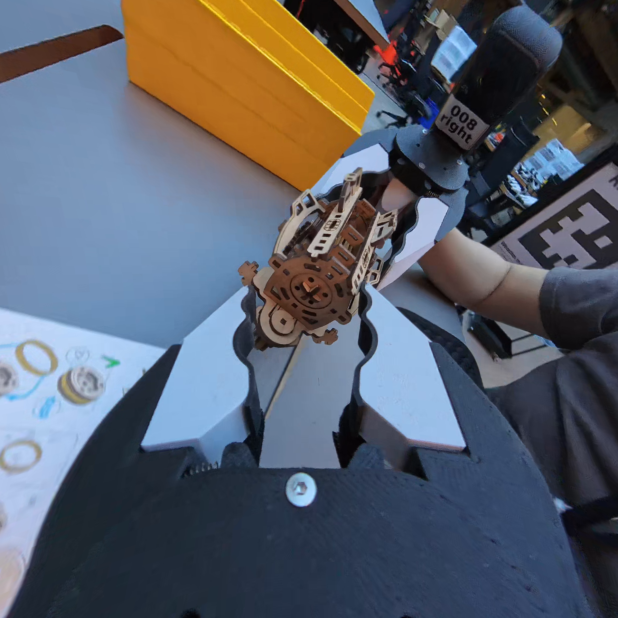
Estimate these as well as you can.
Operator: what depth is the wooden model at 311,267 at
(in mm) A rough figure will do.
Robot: 124
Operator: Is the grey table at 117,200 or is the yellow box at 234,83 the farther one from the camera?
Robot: yellow box
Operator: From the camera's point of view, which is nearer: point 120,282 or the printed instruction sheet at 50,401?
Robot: printed instruction sheet at 50,401
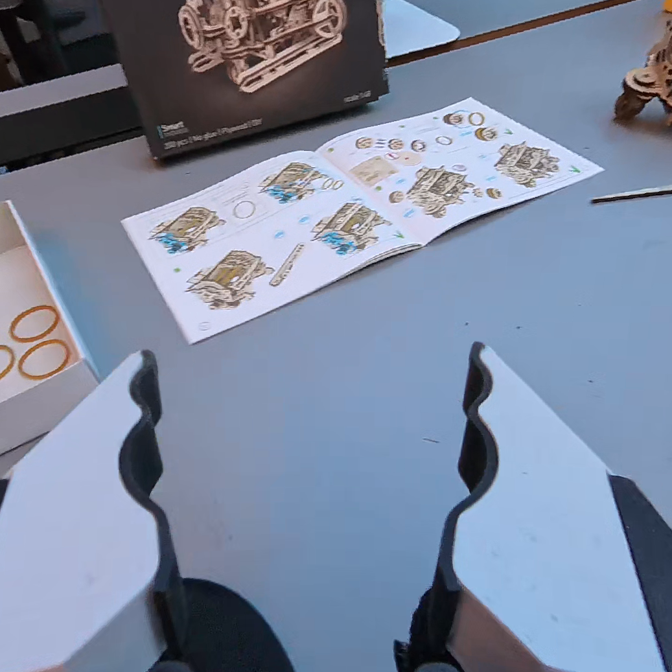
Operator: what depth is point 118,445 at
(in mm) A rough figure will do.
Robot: 92
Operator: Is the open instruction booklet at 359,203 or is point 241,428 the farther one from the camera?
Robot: open instruction booklet at 359,203
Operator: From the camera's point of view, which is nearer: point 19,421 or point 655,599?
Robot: point 655,599
